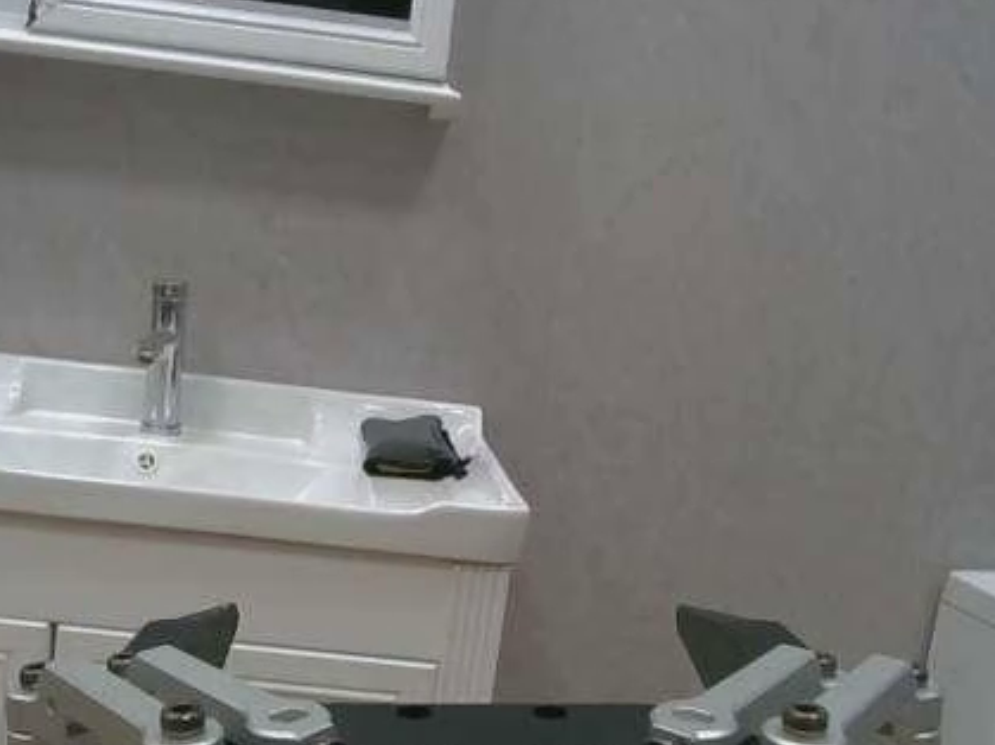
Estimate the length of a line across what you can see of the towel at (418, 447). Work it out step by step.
Physical size ≈ 11.1 cm
Endpoints: (363, 450), (455, 446)
Size in the image = √((455 − 363)² + (450 − 446)²) = 92 px
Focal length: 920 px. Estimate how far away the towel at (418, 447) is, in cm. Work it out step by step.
Depth = focal length × physical size ÷ size in the image = 920 × 11.1 ÷ 92 = 111.0 cm
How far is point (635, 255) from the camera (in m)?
1.204
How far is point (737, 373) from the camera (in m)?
1.229
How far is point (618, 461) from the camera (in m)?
1.247
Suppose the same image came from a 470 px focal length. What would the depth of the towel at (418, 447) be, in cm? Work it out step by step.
Depth = focal length × physical size ÷ size in the image = 470 × 11.1 ÷ 92 = 56.7 cm
